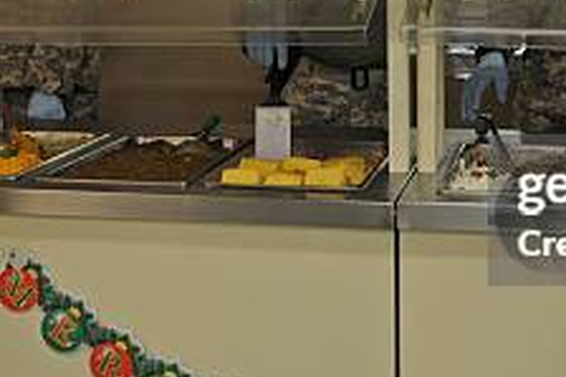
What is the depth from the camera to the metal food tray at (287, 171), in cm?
258.4
